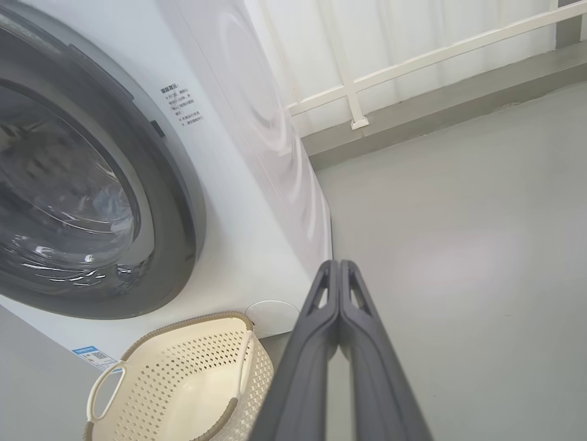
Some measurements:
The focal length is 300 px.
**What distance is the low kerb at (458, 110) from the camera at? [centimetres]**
111.0cm

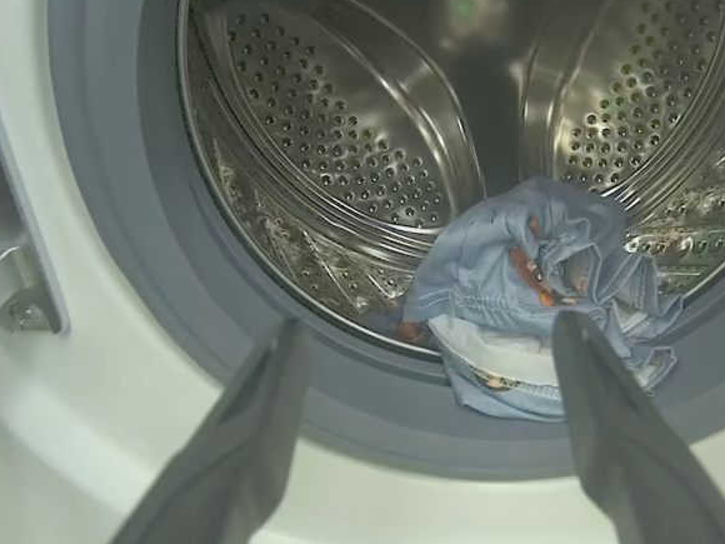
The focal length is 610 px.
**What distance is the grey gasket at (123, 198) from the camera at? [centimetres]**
23.6cm

